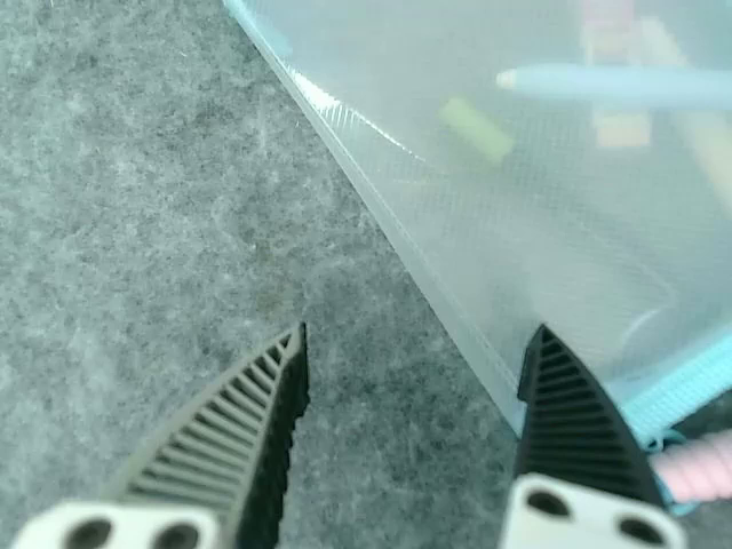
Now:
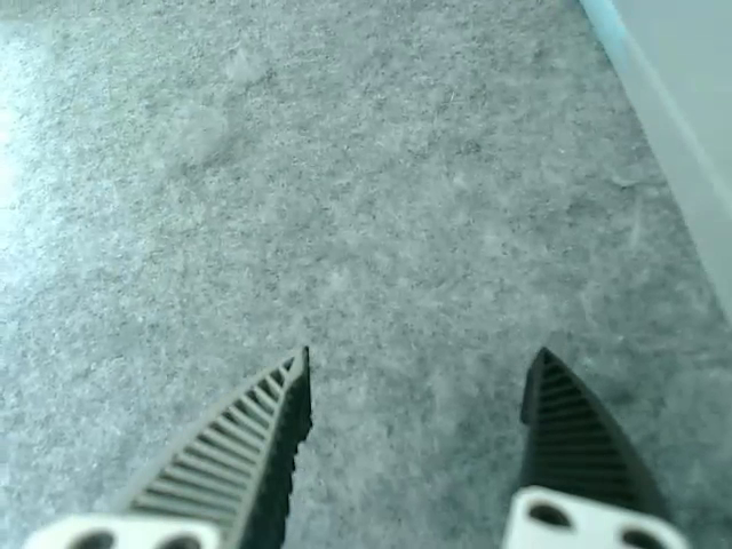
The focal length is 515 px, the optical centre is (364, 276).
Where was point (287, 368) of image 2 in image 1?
on the gripper
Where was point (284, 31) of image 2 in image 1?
out of view
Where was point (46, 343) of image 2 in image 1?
out of view
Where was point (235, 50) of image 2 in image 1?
out of view
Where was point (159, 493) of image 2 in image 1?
on the gripper
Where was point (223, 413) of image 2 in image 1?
on the gripper
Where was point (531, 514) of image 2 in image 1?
on the gripper
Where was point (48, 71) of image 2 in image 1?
out of view
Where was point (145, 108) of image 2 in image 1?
out of view
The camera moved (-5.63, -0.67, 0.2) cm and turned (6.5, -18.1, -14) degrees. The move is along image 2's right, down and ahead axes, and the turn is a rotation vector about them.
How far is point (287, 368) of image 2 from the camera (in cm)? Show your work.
Same point in image 1: it moves with the camera, so can't triangulate
Depth by eye ≈ 11.8 cm
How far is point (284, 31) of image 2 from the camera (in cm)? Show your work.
Same point in image 1: out of view, so can't triangulate
Depth by eye ≈ 26.8 cm
